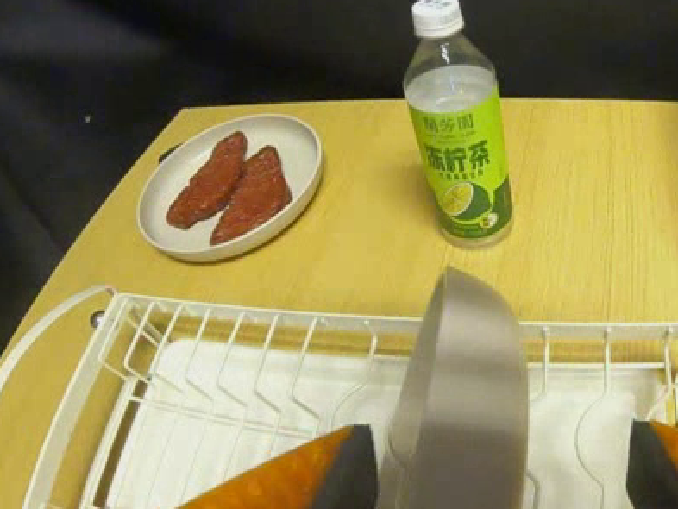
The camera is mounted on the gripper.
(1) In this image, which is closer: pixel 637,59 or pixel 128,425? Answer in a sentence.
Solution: Comparing pixel 637,59 with pixel 128,425, the nearer to the camera is pixel 128,425.
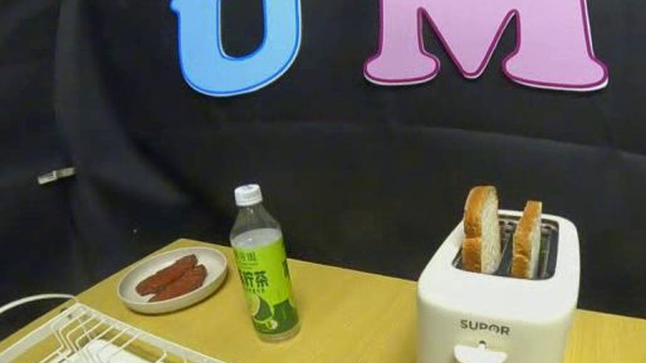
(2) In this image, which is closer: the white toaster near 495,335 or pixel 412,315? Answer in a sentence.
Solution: Comparing the white toaster near 495,335 with pixel 412,315, the nearer to the camera is the white toaster near 495,335.
